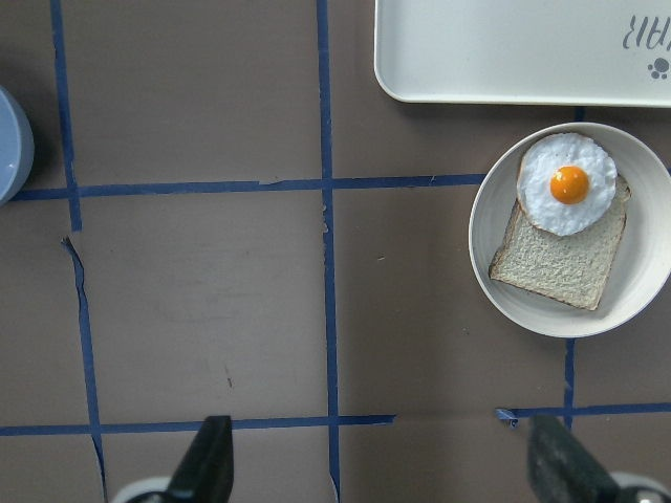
In camera coordinates, the plate seen at <484, 210> has a depth of 46 centimeters.
From the lens, point <570, 36> is about 45 centimeters away.
Measured in 3D, the distance from the plate seen at <484, 210> to point <310, 20> is 24 centimeters.
From the lens, point <80, 106> is about 45 centimeters away.
